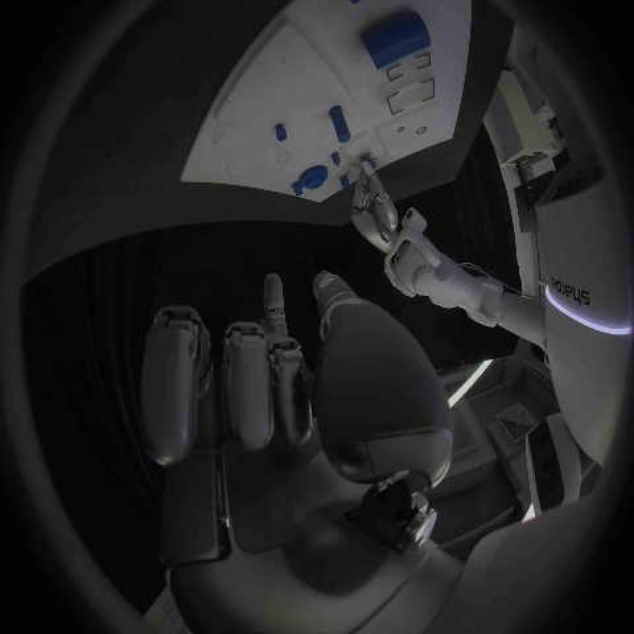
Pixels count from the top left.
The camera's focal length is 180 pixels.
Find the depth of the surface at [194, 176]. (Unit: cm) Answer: 20.0 cm
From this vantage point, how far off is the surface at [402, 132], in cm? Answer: 22.1 cm
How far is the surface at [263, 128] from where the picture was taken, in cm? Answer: 16.9 cm
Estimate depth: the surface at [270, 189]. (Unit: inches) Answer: 12.8 in
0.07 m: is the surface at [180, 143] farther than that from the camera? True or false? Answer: true
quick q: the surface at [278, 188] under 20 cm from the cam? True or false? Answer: false
